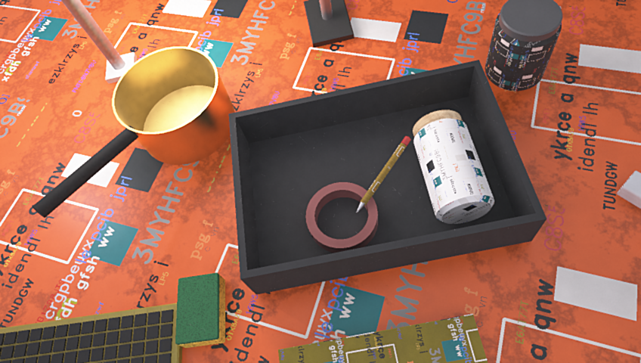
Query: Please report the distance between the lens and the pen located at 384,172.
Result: around 67 cm
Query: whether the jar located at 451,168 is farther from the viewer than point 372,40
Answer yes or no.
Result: no
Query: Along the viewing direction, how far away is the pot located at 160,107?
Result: around 84 cm
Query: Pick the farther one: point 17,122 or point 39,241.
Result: point 17,122
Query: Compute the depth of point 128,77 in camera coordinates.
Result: around 77 cm
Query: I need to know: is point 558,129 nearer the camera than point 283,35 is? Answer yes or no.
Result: yes
